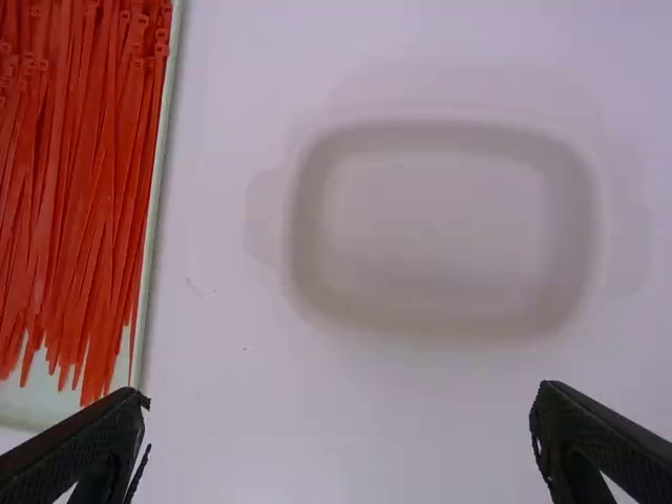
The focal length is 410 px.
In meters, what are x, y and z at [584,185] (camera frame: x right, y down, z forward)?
(0.155, -0.045, 0.256)

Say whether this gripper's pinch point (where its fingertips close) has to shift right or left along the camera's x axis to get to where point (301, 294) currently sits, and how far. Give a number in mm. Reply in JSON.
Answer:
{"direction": "left", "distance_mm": 26}

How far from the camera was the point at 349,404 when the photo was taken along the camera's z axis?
0.964ft

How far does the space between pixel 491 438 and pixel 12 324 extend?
372 mm

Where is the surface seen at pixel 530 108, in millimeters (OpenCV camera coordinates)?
(132, -101, 279)

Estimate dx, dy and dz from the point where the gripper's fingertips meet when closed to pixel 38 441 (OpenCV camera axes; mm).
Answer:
(-51, -4, -27)

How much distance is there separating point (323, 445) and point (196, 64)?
297 mm

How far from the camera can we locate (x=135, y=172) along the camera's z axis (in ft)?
1.001

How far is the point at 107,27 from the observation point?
30.1 cm

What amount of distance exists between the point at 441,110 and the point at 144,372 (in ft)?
0.957

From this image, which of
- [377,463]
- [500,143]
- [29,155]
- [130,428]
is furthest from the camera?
[29,155]

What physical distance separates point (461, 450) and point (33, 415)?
0.332m

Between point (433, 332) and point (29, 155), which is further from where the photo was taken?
point (29, 155)

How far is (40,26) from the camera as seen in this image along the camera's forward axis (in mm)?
312

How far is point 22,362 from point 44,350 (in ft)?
0.074

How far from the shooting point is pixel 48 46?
31.1cm

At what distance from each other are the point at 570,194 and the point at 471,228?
64mm

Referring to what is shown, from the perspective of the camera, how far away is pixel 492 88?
0.282m

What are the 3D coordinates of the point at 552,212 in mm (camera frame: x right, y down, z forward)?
(143, -29, 271)

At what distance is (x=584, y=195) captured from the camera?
0.846 ft

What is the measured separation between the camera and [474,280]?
281 millimetres

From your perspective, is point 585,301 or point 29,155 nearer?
point 585,301

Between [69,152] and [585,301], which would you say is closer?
[585,301]

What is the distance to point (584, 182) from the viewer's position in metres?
0.255

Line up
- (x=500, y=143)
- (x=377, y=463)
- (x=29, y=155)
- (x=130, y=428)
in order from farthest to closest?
(x=29, y=155), (x=377, y=463), (x=500, y=143), (x=130, y=428)

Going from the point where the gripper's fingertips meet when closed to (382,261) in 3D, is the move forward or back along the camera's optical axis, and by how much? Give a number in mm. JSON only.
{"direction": "forward", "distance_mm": 194}

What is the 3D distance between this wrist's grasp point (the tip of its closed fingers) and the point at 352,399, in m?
0.210
